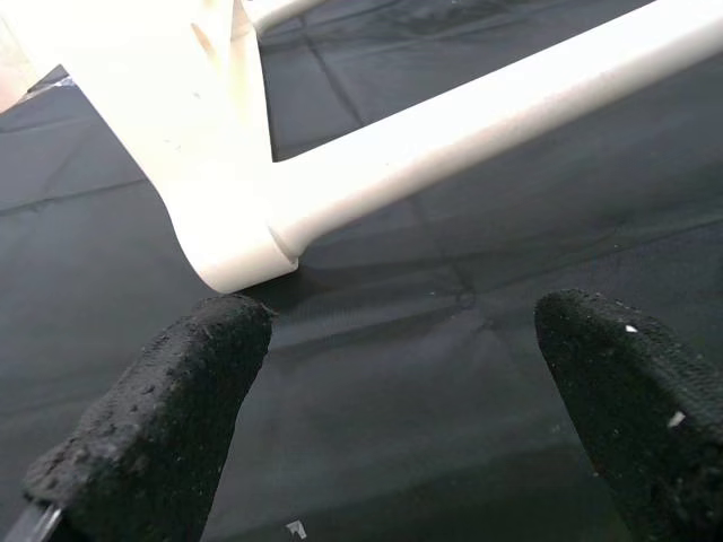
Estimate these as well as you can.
When the spot at 461,491 and the corner socket at 244,243 are compared by camera distance, the farther is the corner socket at 244,243.
As far as I can tell, the spot at 389,477 is 13.7 cm from the camera.
The distance from the corner socket at 244,243 to the spot at 41,360 is 9.8 cm.
